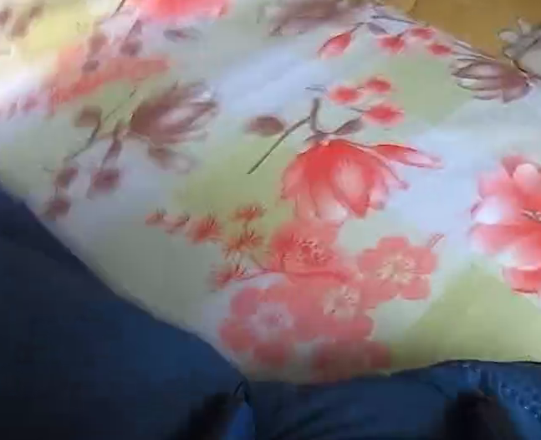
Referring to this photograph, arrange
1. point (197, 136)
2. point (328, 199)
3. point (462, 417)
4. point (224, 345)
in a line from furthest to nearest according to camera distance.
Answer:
point (197, 136), point (328, 199), point (224, 345), point (462, 417)

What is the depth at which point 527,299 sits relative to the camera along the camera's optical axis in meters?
0.174

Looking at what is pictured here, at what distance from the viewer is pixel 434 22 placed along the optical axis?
26.06 inches

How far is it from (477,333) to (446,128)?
11.3 cm

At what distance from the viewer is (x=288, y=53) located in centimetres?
29.3

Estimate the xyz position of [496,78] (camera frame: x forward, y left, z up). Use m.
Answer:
(0.269, -0.125, 0.085)

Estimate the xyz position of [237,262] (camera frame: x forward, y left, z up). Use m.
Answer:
(0.196, 0.013, -0.016)

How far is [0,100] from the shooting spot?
0.943ft

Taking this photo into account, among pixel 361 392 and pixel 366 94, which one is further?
pixel 366 94

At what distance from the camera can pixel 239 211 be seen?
0.698ft

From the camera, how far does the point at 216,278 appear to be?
0.627ft

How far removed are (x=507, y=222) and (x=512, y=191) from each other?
0.021m

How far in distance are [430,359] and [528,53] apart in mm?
568

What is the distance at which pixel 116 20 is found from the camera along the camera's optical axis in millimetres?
322

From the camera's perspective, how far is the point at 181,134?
249 millimetres

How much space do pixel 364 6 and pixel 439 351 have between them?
25.5 centimetres

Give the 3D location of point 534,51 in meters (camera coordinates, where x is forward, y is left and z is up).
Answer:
(0.581, -0.328, 0.229)

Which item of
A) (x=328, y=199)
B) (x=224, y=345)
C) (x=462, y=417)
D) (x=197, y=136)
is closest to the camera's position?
(x=462, y=417)

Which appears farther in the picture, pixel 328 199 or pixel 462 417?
pixel 328 199

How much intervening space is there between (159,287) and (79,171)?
8.6 centimetres

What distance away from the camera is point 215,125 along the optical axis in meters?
0.251

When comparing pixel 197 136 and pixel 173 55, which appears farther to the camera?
pixel 173 55

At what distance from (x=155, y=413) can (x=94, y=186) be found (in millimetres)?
143
